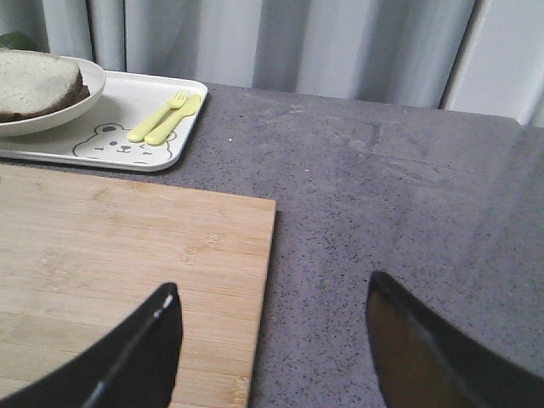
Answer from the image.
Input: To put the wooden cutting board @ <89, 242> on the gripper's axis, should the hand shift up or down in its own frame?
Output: Down
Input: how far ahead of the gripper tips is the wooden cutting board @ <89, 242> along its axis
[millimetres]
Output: 224 millimetres
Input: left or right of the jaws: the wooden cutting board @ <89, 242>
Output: Left
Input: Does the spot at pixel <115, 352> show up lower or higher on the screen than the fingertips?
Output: Lower
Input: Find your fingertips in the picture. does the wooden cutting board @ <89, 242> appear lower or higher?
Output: Higher
